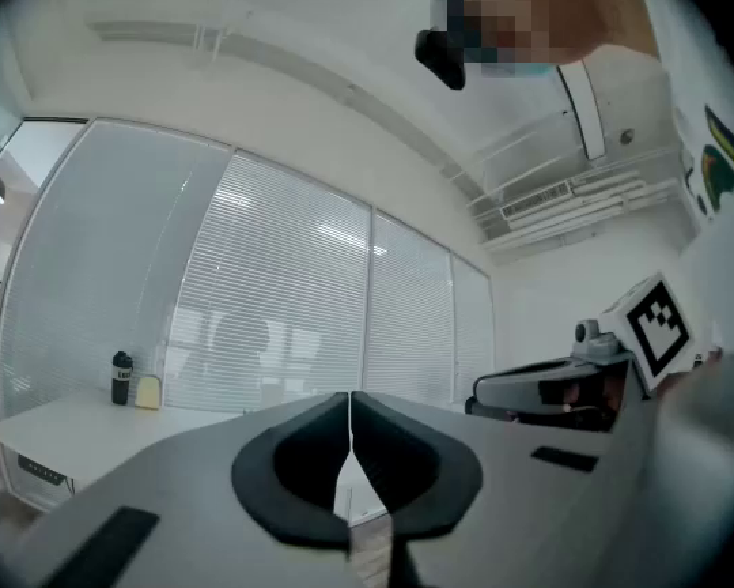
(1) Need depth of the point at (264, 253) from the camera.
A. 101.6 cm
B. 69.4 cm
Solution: A
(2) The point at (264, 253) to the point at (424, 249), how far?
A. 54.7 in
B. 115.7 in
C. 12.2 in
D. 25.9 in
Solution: A
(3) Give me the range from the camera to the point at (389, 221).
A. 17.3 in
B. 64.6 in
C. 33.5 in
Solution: B
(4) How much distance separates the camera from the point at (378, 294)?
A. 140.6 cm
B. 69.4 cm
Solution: A
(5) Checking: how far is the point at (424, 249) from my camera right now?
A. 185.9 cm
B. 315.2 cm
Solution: A
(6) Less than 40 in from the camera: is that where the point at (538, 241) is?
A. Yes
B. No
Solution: B
